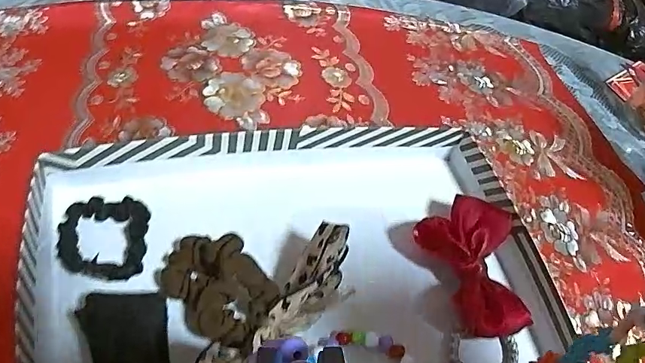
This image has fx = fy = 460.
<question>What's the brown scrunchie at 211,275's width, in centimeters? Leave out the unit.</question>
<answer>5.0</answer>
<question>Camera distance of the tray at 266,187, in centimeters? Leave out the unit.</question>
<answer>32.8</answer>
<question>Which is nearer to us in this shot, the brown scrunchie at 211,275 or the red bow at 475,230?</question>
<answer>brown scrunchie</answer>
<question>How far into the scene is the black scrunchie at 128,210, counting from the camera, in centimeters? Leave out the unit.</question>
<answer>28.5</answer>
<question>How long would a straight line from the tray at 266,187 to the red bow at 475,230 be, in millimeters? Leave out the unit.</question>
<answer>153</answer>
